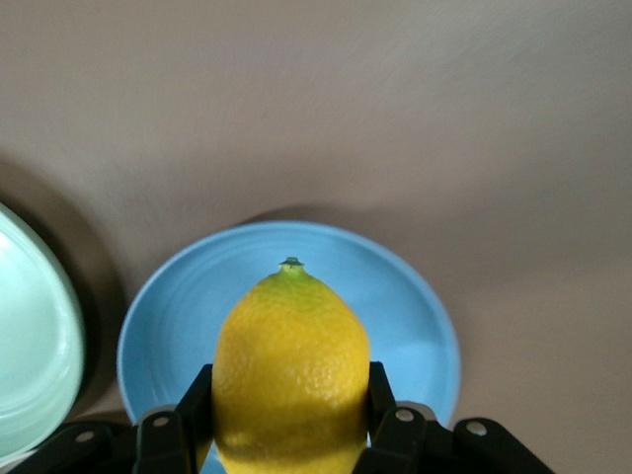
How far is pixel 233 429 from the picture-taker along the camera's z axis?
121 mm

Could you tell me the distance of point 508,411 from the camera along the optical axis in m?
0.256

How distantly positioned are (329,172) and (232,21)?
3.50 inches

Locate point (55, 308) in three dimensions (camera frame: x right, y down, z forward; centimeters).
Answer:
(-16.2, 4.3, 23.3)

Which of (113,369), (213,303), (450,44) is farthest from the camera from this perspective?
(113,369)

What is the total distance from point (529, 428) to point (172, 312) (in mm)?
250

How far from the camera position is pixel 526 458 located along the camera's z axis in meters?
0.093

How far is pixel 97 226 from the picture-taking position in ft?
0.727

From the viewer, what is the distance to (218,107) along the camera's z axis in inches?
7.88

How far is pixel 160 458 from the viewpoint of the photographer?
0.090m

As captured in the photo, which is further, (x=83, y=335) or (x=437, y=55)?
(x=83, y=335)

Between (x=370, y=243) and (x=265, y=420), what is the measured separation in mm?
121

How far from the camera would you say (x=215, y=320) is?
233mm

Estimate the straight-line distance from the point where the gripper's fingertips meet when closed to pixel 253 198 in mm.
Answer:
100

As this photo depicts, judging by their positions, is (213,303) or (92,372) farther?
(92,372)

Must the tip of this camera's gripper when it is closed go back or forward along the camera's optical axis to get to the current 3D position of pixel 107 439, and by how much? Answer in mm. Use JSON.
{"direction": "back", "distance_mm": 58}

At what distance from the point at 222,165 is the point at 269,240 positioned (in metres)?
0.048

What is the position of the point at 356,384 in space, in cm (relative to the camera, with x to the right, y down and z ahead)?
(1.3, 4.8, 12.6)

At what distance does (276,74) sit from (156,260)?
0.416 ft

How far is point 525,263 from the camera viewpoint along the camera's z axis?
8.80 inches

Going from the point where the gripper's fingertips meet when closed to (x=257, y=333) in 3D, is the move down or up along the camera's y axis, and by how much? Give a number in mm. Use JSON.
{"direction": "up", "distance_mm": 28}

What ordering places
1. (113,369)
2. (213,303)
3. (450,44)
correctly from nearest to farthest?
(450,44) < (213,303) < (113,369)

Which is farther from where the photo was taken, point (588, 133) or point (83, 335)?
point (83, 335)

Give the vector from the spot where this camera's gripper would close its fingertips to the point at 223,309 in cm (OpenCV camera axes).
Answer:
(-4.7, -1.7, 6.7)

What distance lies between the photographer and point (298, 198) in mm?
214

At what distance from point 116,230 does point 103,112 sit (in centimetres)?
6.6

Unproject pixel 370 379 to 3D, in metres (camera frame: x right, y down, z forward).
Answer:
(0.019, 0.051, 0.139)
